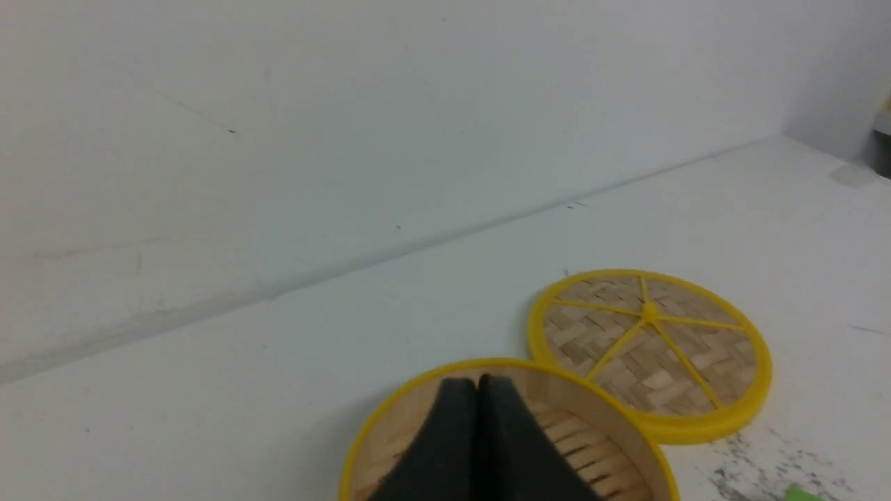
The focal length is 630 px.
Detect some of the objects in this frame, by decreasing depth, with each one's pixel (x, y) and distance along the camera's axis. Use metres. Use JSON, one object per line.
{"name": "yellow round woven lid", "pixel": [687, 365], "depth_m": 0.556}
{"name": "yellow wooden basket", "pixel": [597, 437], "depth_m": 0.494}

